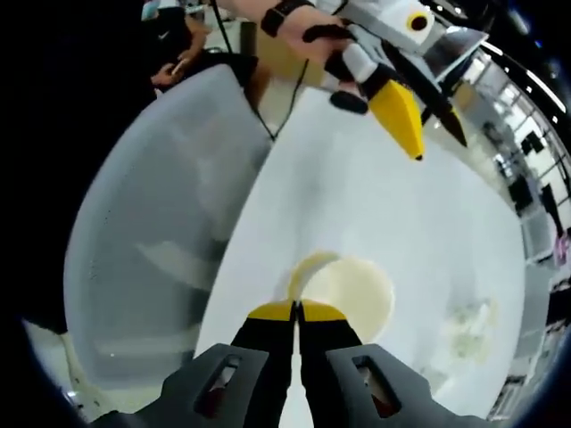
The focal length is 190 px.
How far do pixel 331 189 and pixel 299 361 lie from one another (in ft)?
0.880

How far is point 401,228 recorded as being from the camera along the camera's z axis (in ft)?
0.982

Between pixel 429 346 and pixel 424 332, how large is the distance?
0.041 metres

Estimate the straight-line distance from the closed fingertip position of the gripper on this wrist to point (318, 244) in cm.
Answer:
14.4

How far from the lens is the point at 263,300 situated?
0.754 ft

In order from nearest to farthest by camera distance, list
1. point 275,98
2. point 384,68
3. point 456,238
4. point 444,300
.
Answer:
point 384,68
point 444,300
point 456,238
point 275,98

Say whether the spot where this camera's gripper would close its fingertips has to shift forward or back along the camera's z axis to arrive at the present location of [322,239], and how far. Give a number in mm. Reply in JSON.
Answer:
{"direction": "forward", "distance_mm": 145}

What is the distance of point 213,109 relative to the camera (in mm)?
197

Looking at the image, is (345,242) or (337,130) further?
(337,130)

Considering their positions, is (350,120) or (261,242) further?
(350,120)

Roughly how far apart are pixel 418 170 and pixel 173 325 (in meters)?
0.564

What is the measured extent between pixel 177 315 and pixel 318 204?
28.0 cm

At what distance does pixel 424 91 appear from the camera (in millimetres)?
142

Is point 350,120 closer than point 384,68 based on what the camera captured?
No

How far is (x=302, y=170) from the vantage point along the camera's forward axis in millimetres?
313

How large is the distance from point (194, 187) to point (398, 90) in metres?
0.237

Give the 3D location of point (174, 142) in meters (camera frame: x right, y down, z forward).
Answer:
(-0.135, -0.084, 0.168)

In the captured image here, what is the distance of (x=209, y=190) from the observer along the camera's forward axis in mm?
241

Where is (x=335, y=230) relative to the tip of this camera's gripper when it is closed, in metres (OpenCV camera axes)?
(0.048, -0.036, 0.153)

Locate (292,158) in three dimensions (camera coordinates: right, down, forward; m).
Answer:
(-0.006, -0.103, 0.321)

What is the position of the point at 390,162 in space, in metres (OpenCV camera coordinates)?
(0.201, -0.116, 0.356)

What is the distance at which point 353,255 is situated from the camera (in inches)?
10.60

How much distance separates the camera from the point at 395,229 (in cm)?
29.7

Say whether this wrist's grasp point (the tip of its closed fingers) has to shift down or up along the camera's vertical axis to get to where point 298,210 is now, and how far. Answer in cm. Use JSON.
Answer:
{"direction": "up", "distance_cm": 6.5}

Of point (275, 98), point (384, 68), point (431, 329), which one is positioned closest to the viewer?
point (384, 68)

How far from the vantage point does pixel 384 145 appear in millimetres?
374

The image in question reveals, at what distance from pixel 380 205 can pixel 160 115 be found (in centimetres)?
34.8
